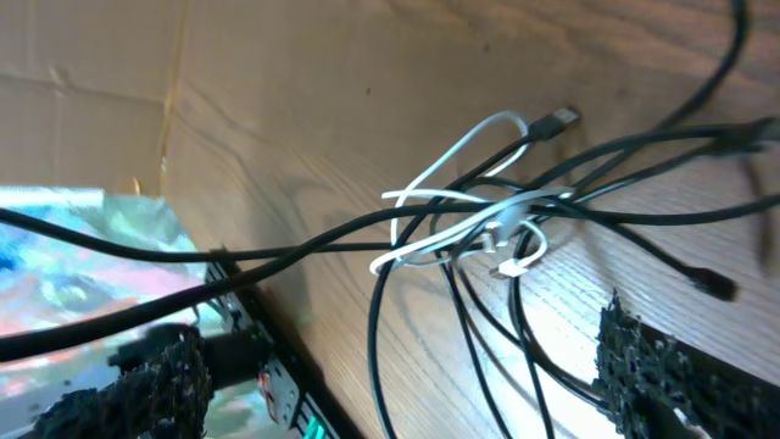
Prompt: What is the projected distance from the fingertips to the black plug @ (711, 282) along the approach direction? Measure in centimeters. Just the number.
Response: 9.7

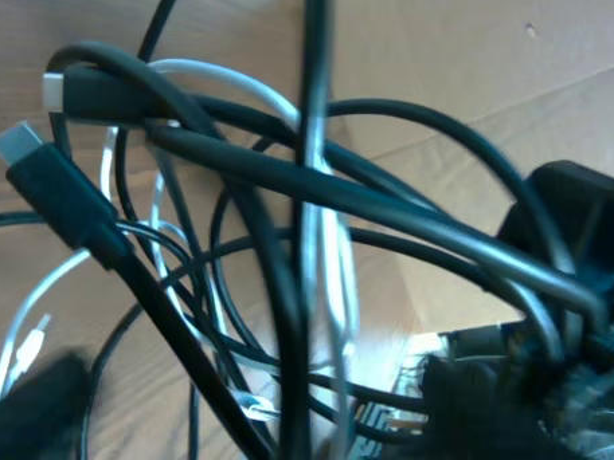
Prompt: What is the projected distance from the fingertips to the black USB plug @ (81, 209) along the approach direction? Measure in centimeters. Just the number.
Response: 1.8

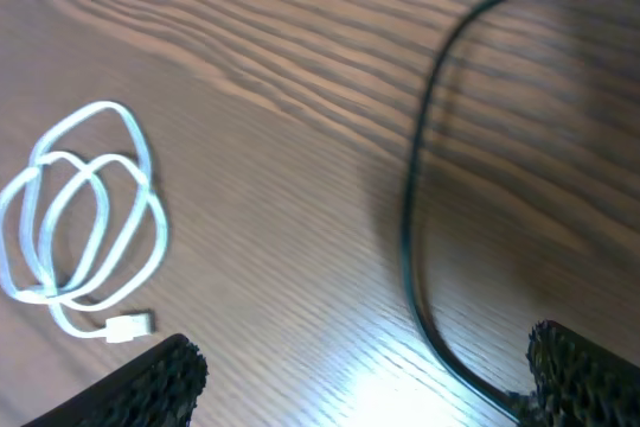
Prompt: What is the projected distance from the fingertips to the white plug @ (126, 327) along the approach direction? Measure in centimeters. Just the number.
Response: 9.5

